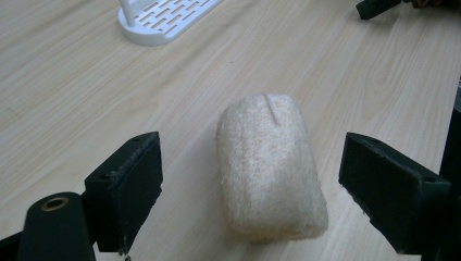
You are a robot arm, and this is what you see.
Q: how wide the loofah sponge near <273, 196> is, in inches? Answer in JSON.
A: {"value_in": 2.1}
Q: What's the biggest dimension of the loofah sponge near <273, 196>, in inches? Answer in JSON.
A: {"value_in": 3.3}
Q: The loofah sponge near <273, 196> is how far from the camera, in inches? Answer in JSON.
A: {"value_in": 4.7}
